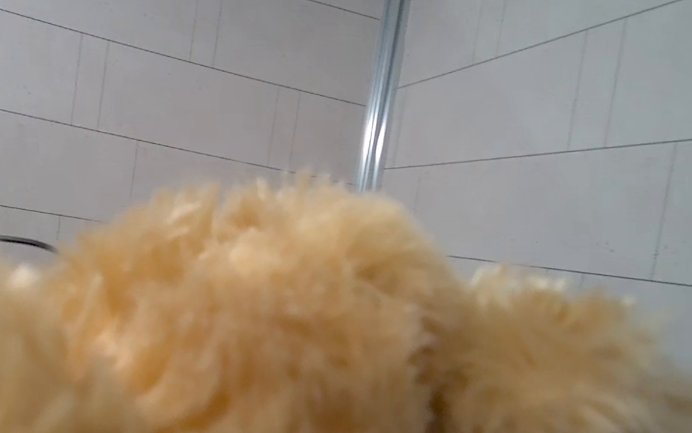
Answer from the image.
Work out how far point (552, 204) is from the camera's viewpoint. Point (552, 204) appears at a camera distance of 0.656 meters.
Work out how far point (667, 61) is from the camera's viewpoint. Point (667, 61) appears at a camera distance of 0.596 meters.
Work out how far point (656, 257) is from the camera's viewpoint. Point (656, 257) appears at a camera distance of 0.570 meters.
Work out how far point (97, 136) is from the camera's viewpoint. Point (97, 136) appears at a camera distance of 0.664 meters.
